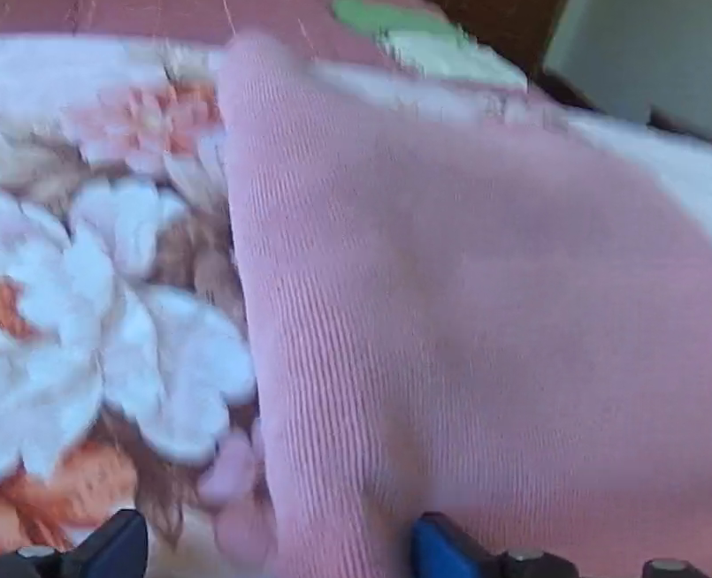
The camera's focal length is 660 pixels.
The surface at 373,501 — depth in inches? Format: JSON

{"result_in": 5.4}

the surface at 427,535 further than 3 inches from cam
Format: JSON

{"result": true}

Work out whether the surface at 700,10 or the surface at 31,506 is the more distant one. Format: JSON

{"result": "surface at 700,10"}

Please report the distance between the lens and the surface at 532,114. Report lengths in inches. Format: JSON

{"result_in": 18.0}

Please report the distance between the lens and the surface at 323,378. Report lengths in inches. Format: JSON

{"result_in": 6.1}

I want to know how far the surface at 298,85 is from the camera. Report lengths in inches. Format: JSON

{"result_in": 9.6}

